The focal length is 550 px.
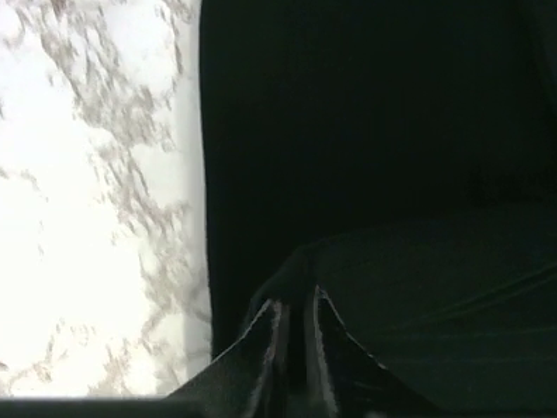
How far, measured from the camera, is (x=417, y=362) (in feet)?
0.66

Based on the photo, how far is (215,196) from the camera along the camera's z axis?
0.20 metres

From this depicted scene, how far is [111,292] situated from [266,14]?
11.6cm

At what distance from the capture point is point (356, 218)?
207 mm

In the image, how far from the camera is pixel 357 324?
0.628 feet

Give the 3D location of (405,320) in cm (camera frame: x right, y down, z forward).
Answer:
(4.6, 4.0, 19.4)

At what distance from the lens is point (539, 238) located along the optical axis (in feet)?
0.66

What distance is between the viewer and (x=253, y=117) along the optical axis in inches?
7.72

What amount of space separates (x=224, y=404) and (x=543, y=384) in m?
0.18

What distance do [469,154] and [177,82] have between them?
0.11 m

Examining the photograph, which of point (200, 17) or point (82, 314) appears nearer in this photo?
point (200, 17)

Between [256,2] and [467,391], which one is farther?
[467,391]

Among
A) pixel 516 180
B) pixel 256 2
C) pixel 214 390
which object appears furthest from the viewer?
pixel 516 180

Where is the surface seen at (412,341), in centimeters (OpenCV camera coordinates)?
(4.9, 4.8, 19.6)

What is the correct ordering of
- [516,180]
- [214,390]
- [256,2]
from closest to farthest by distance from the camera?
1. [214,390]
2. [256,2]
3. [516,180]

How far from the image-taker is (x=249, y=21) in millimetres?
187

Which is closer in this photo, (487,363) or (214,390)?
(214,390)

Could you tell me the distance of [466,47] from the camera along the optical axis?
19.1 centimetres

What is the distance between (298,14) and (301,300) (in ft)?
0.33

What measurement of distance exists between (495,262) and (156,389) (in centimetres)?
14.4

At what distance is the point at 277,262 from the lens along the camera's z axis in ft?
0.69

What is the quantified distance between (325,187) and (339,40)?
5.2 centimetres

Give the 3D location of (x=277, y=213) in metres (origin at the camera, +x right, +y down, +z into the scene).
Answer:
(0.000, 0.002, 0.205)
